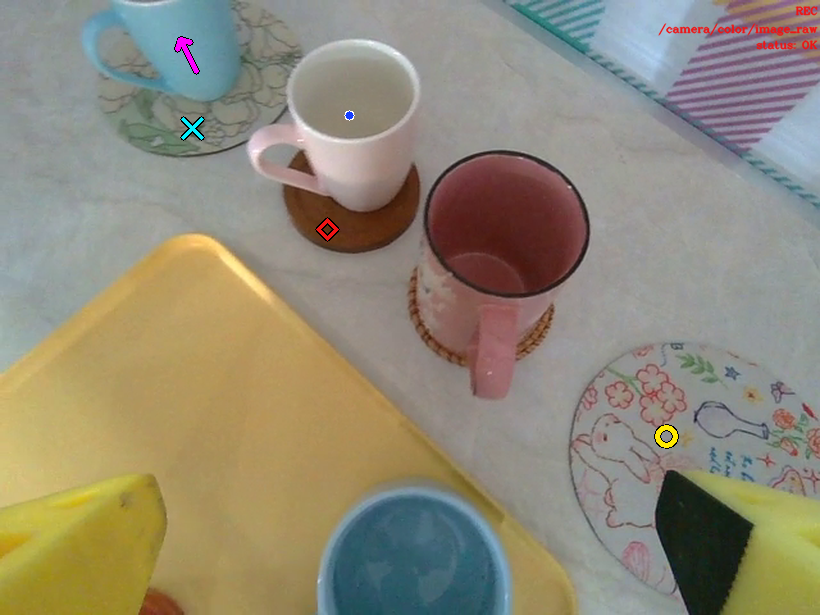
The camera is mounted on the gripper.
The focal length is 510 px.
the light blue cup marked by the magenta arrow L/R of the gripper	left
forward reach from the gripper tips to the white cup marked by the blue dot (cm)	32.5
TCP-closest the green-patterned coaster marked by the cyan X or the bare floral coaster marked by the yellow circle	bare floral coaster
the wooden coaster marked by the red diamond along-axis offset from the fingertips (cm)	30.6
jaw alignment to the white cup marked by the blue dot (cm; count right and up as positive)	(-4.3, 3.7)
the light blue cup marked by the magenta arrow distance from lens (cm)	36.4
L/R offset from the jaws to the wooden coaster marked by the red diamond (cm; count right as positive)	-6.2
